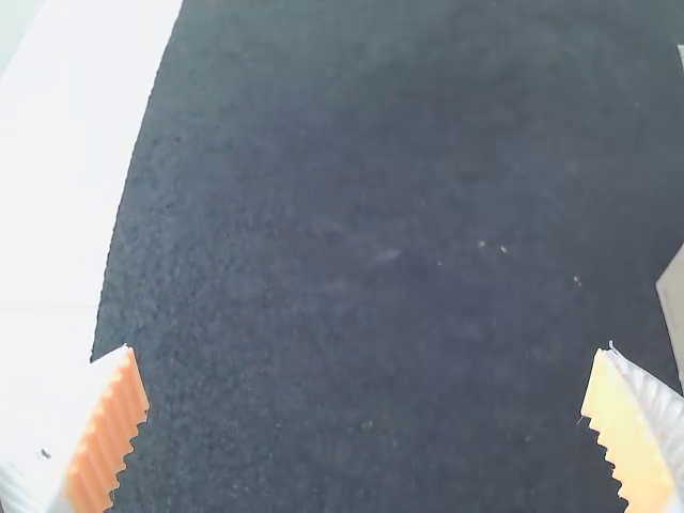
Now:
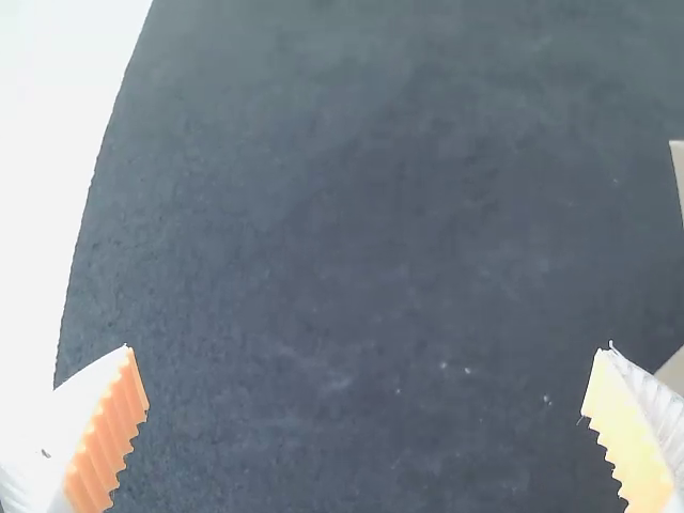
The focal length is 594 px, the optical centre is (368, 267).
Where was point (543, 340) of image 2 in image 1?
[570, 228]
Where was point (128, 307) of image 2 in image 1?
[186, 192]
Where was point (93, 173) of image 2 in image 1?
[153, 85]
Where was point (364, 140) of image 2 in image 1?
[408, 60]
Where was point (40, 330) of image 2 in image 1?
[94, 219]
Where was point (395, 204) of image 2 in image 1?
[436, 111]
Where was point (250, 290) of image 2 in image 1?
[303, 176]
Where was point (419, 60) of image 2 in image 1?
[455, 1]
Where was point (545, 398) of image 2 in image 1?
[575, 278]
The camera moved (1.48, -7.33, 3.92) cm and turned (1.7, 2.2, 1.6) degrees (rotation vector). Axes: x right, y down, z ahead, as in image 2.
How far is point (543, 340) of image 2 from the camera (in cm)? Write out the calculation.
Same point in image 1: (570, 228)
Lens distortion: too large to triangulate
Estimated depth ≈ 40.7 cm
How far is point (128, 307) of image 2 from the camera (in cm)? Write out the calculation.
Same point in image 1: (186, 192)
Lens distortion: too large to triangulate
Estimated depth ≈ 41.7 cm
